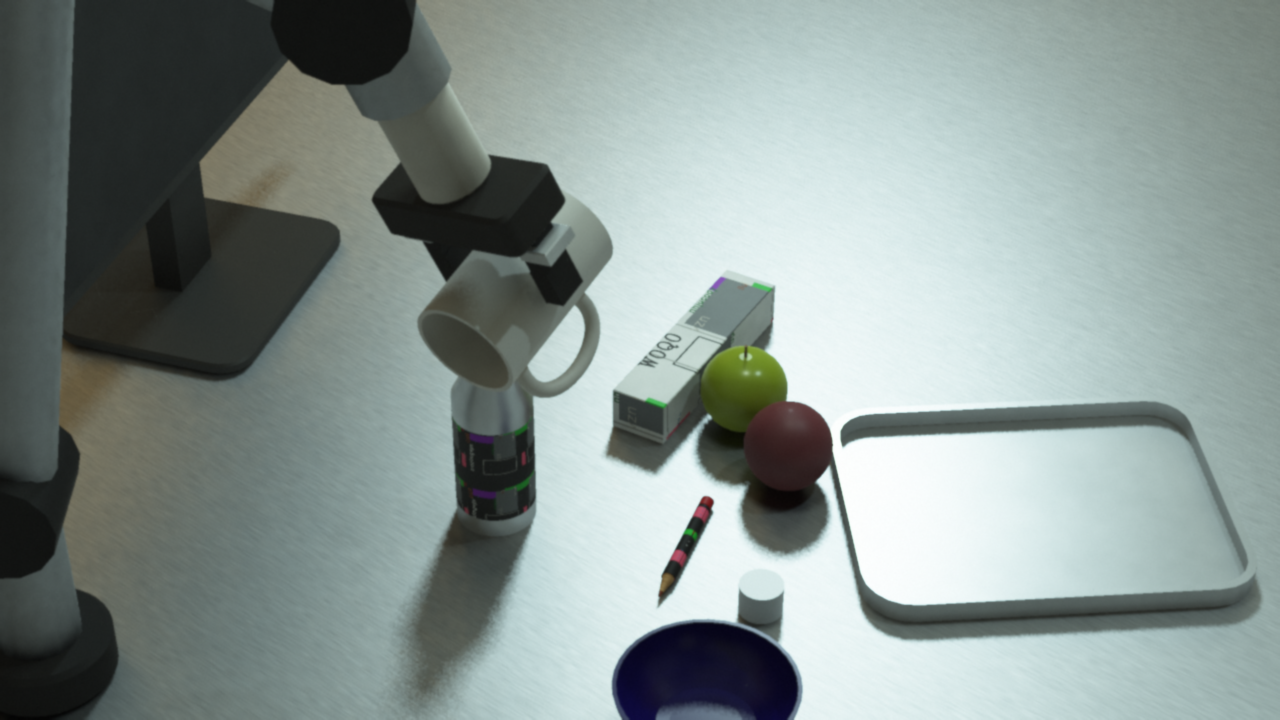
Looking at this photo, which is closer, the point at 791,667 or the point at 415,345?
the point at 791,667

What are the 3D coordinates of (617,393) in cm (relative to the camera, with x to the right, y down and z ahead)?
(-1.7, 2.6, 176.1)

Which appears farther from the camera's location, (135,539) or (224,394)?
(224,394)

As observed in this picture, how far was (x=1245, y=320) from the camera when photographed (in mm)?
1898

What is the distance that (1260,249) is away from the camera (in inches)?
77.98

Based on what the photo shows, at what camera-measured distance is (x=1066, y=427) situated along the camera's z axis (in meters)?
1.780

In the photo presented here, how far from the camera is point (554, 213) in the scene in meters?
1.312

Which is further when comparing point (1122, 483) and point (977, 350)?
point (977, 350)

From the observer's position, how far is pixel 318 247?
6.422 ft

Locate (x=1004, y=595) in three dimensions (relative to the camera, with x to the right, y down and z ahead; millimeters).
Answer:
(254, 164, 1609)

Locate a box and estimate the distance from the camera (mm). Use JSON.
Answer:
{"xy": [689, 354], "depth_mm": 1797}

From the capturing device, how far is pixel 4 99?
1.267 m

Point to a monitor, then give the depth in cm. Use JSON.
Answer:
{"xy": [149, 173], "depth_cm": 178.5}

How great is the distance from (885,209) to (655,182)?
206mm

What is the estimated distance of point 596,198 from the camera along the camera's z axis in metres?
2.038

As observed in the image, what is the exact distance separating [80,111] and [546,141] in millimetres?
552

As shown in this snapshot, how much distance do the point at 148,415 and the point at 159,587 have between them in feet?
0.654

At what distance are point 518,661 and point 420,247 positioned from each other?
511mm

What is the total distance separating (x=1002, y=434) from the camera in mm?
1773
